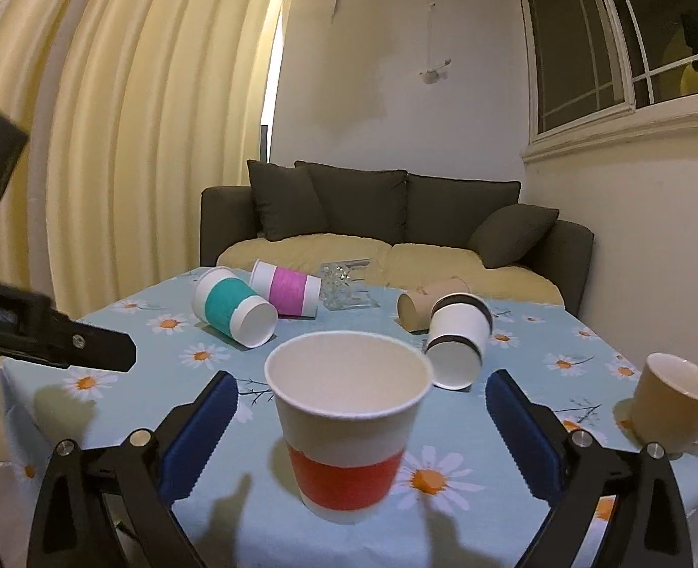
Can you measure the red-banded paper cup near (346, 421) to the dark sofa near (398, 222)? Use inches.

52.5 inches

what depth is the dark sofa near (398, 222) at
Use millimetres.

1373 millimetres

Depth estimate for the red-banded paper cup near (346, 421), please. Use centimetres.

10.0 centimetres

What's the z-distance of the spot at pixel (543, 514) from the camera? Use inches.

4.7 inches

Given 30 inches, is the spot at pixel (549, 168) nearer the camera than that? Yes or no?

no

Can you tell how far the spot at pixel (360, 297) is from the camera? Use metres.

0.472 metres

